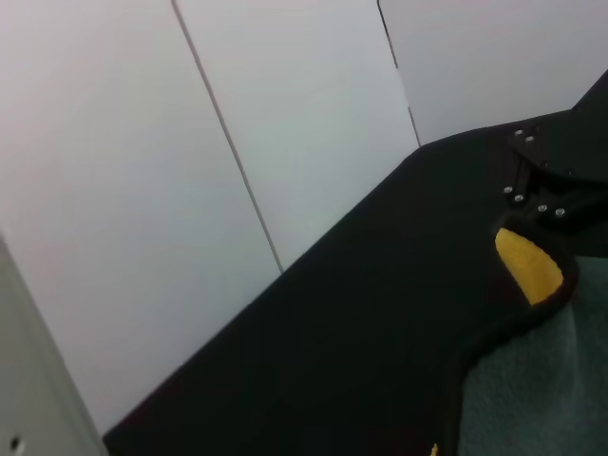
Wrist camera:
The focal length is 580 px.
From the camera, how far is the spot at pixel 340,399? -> Its depth is about 39.8cm.
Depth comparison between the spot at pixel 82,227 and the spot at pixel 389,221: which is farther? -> The spot at pixel 389,221 sits farther back.
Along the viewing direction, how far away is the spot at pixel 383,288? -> Around 52.7cm.
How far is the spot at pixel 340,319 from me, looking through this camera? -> About 50.1cm.
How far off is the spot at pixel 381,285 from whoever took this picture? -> Around 53.3cm.
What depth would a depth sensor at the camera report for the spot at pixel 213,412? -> Roughly 43.6cm.
